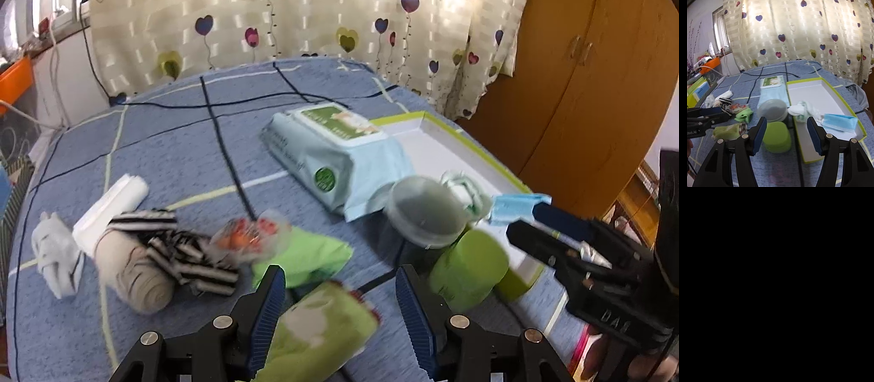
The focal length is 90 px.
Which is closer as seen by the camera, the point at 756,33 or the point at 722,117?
the point at 722,117

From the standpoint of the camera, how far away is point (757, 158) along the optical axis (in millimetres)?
153

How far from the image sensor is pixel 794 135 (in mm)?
189

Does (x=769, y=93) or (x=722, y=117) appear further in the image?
(x=769, y=93)

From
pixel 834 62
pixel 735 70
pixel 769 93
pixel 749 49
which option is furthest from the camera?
pixel 735 70

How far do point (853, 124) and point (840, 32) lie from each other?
2.327 ft

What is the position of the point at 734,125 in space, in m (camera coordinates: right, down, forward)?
(-0.127, 0.084, 0.205)

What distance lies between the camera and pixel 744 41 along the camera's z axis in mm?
525

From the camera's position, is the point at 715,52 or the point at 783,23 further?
the point at 715,52

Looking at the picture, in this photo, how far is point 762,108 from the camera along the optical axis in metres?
0.202

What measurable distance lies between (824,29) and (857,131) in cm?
64.9

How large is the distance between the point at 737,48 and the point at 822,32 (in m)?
0.618

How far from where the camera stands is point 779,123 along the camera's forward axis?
6.27 inches

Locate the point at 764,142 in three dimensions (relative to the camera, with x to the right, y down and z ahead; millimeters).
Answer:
(-28, 83, 132)

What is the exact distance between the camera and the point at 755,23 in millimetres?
463

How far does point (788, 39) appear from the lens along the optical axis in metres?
0.547

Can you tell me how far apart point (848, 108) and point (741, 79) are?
572 millimetres

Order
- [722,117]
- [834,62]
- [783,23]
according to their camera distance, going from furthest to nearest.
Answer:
[834,62] > [783,23] > [722,117]

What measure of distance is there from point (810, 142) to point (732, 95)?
38.3 centimetres

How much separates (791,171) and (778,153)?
0.159 feet

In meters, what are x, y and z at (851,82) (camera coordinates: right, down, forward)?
(0.585, -0.098, 0.558)

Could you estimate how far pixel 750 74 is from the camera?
568 millimetres

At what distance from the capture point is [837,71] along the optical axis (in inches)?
27.03
